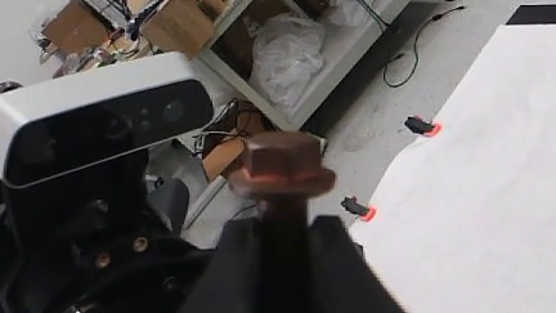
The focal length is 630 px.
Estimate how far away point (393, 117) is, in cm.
231.0
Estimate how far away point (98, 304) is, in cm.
16.4
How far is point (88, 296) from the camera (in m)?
0.164
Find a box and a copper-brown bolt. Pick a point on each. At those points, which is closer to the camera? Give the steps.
Box: pixel (76, 30), depth ≈ 319.7 cm
Copper-brown bolt: pixel (282, 174), depth ≈ 10.6 cm
Compare the depths: 10.6 < 319.7
Closer to the camera: copper-brown bolt
